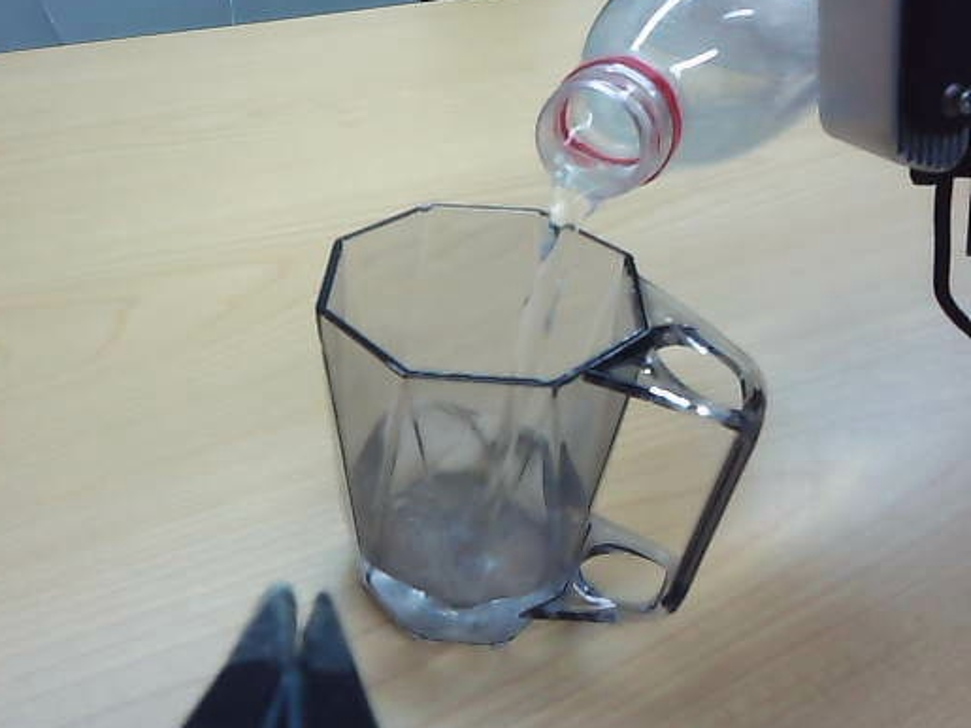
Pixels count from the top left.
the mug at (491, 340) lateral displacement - right by 1.6 in
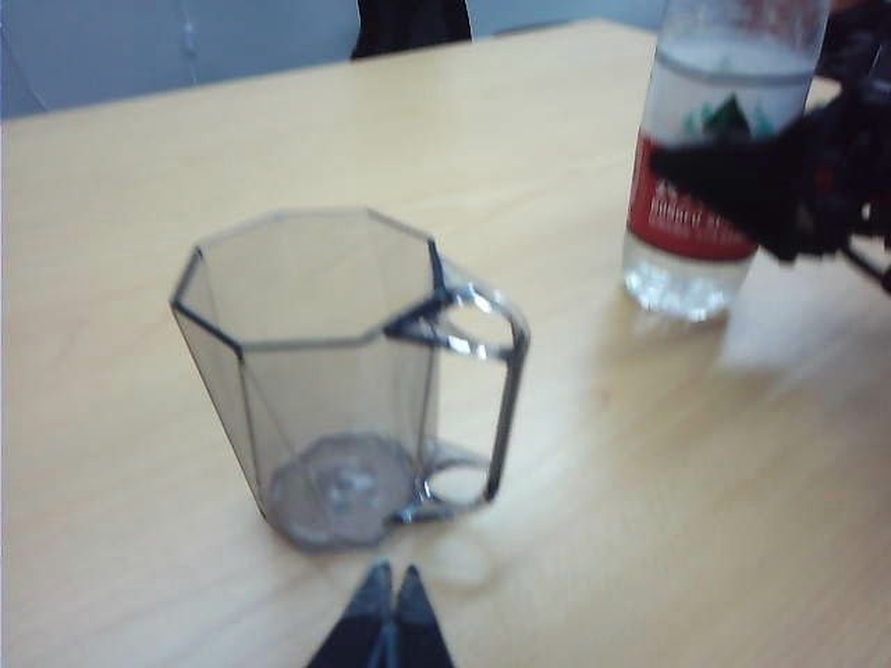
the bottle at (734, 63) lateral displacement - right by 4.8 in
